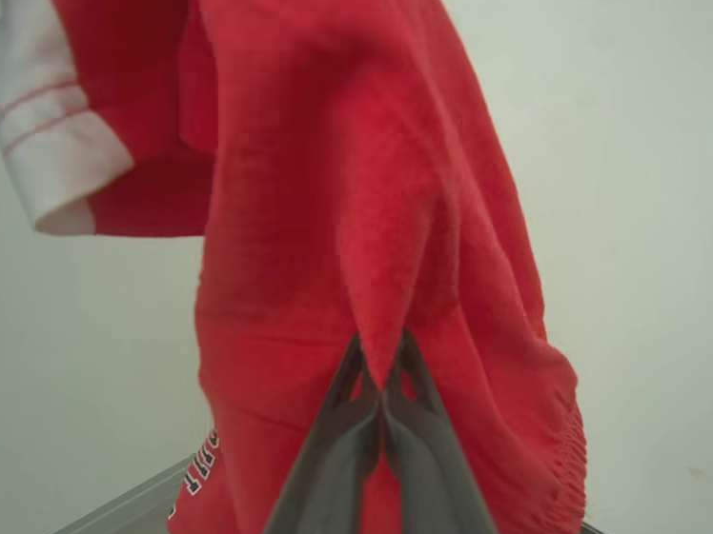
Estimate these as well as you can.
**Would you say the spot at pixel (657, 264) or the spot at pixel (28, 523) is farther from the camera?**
spot at pixel (28, 523)

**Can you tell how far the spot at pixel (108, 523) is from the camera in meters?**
0.732

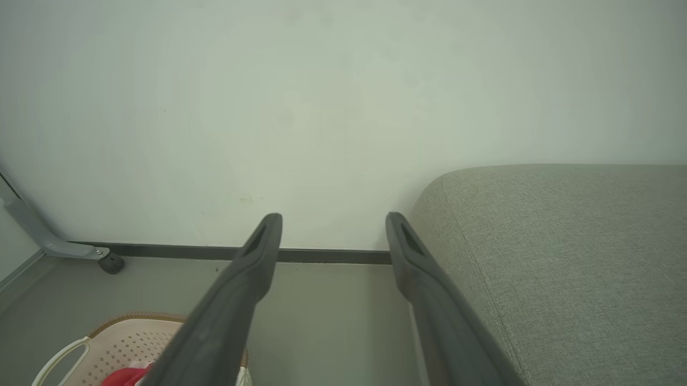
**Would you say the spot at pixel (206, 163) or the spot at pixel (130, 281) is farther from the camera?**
spot at pixel (130, 281)

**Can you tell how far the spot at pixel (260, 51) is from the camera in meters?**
0.432

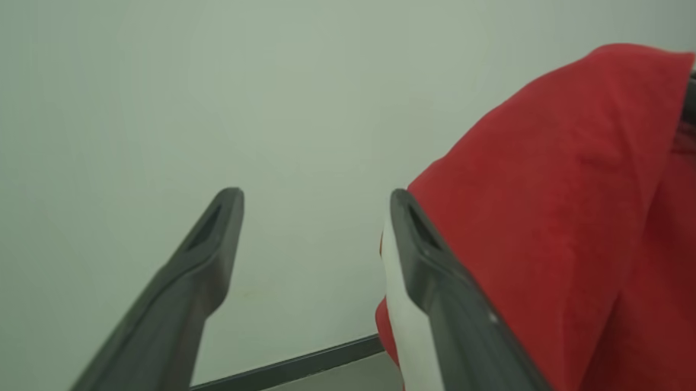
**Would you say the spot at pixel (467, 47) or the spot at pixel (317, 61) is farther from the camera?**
spot at pixel (467, 47)

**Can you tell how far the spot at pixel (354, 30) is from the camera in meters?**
0.444

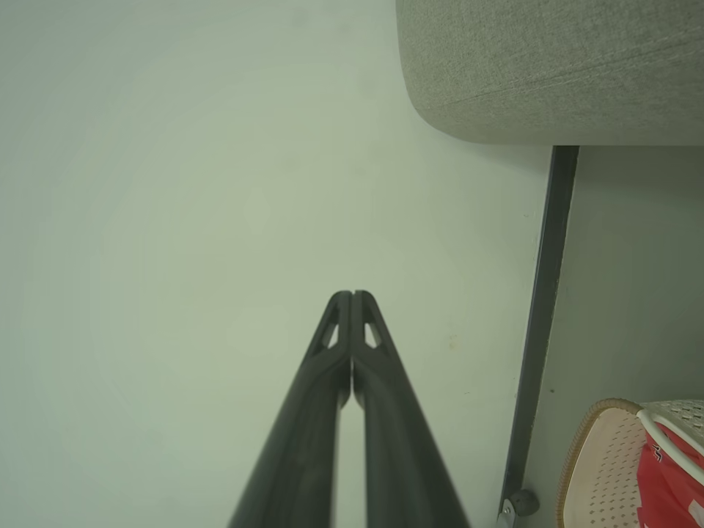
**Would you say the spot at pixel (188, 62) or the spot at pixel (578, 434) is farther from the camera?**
spot at pixel (188, 62)

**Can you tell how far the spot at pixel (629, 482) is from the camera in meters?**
0.466

